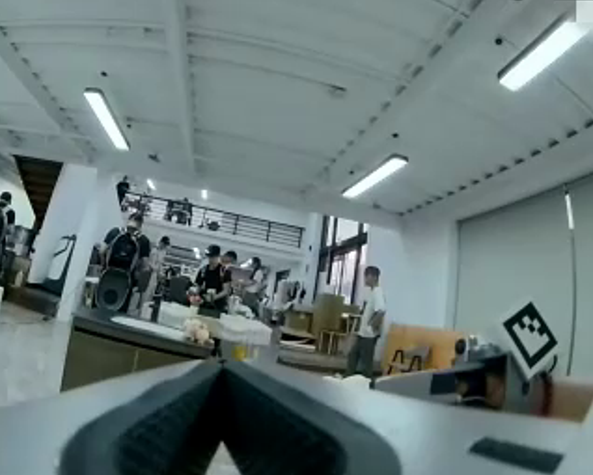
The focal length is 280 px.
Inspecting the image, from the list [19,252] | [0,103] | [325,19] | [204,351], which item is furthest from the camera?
[19,252]

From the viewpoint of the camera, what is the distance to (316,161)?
316.6 cm

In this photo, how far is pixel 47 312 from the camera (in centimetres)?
260.2

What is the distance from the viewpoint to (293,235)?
14.861ft

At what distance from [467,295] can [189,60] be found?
4083 millimetres

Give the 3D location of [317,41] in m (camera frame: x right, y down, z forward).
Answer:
(0.206, -1.290, 1.690)

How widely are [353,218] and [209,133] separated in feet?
7.759

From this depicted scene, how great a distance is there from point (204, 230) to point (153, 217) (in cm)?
81.3

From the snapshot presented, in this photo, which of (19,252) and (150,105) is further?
(19,252)

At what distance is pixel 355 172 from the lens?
10.851ft

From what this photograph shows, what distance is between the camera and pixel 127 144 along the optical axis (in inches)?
96.55

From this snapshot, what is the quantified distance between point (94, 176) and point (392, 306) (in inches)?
188.60

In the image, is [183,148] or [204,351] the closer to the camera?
[204,351]

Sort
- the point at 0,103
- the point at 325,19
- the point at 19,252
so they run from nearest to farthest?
the point at 325,19
the point at 0,103
the point at 19,252

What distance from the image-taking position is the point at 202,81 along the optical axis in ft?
6.570

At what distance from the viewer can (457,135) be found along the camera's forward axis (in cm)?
252.3

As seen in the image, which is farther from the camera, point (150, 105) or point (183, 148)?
point (183, 148)

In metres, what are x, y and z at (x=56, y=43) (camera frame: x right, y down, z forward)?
(-1.761, -1.564, 1.386)

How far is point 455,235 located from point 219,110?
3.410 metres

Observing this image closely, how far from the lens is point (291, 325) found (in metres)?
4.302

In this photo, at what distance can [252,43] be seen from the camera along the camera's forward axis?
5.551 ft

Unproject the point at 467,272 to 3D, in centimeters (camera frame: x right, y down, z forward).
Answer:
(225.7, 46.3, 366.8)

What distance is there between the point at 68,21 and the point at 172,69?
884 millimetres
